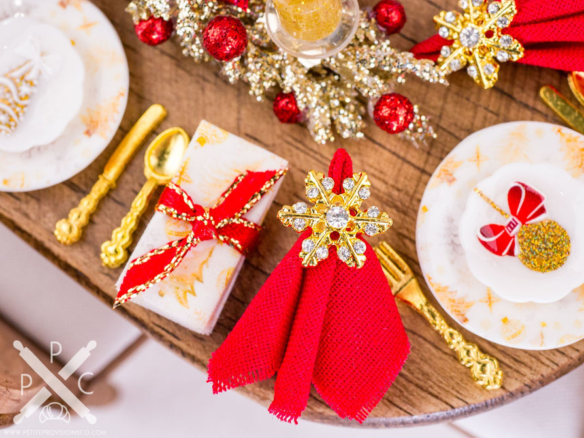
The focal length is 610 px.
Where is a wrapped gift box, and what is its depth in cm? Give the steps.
Position in the image: (211, 256)
Edges: (176, 322), (233, 135)
Span in pixels = sqrt((233 - 176)**2 + (322 - 135)**2) = 195 px
True span ~ 2.1 cm
Depth = focal length * true span / span in pixels = 610 * 2.1 / 195 = 6.6 cm
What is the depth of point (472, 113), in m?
0.070
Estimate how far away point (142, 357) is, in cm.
9.1
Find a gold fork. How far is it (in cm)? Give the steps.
Position in the image: (450, 335)
Edges: (374, 249), (498, 388)
Span in pixels = sqrt((498 - 374)**2 + (388 - 249)**2) = 186 px
True span ~ 2.0 cm
Depth = focal length * true span / span in pixels = 610 * 2.0 / 186 = 6.6 cm
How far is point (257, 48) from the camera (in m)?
0.068
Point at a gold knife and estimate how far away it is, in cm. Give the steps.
Position in the image: (108, 175)
Edges: (60, 241), (160, 105)
Span in pixels = sqrt((160 - 60)**2 + (241 - 105)**2) = 169 px
True span ~ 1.9 cm
Depth = focal length * true span / span in pixels = 610 * 1.9 / 169 = 6.9 cm
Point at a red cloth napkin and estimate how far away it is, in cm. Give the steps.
Position in the image: (317, 332)
Edges: (270, 410), (374, 254)
Span in pixels = sqrt((374 - 270)**2 + (410 - 254)**2) = 187 px
True span ~ 1.8 cm
Depth = focal length * true span / span in pixels = 610 * 1.8 / 187 = 5.9 cm
